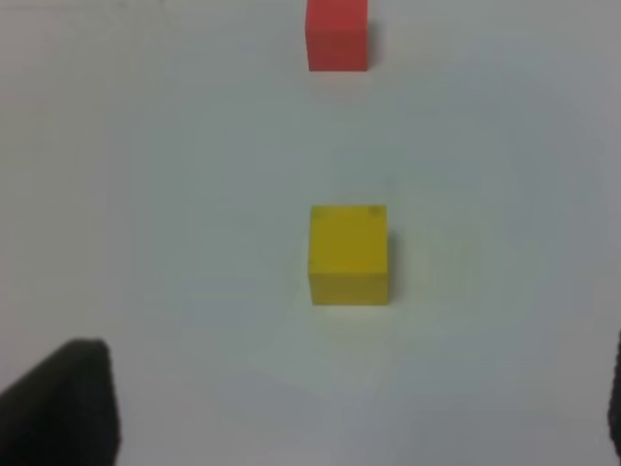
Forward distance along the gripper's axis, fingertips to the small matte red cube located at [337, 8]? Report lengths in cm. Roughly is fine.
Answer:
Approx. 37 cm
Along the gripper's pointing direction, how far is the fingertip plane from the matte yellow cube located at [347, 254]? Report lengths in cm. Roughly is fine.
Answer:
Approx. 21 cm
